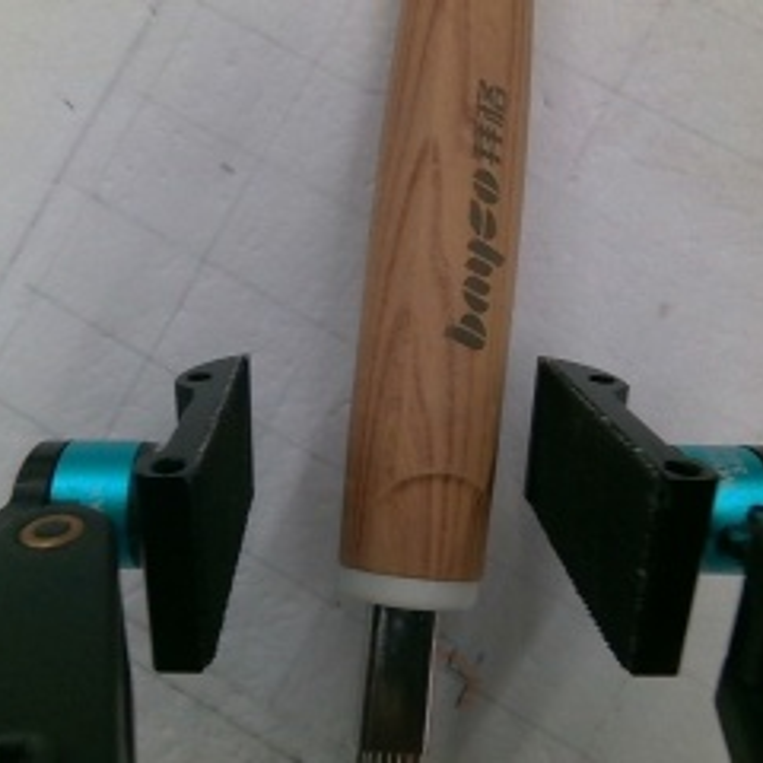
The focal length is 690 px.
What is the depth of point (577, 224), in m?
0.115
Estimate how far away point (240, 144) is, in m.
0.120
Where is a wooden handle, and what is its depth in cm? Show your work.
Location: (453, 163)
Edge pixels: (366, 278), (514, 294)
Size in pixels = √((514 - 366)² + (294 - 278)²) = 149 px
Actual size ≈ 2.1 cm
Depth = focal length × actual size / size in pixels = 690 × 2.1 / 149 = 9.7 cm
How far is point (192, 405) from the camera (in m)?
0.082
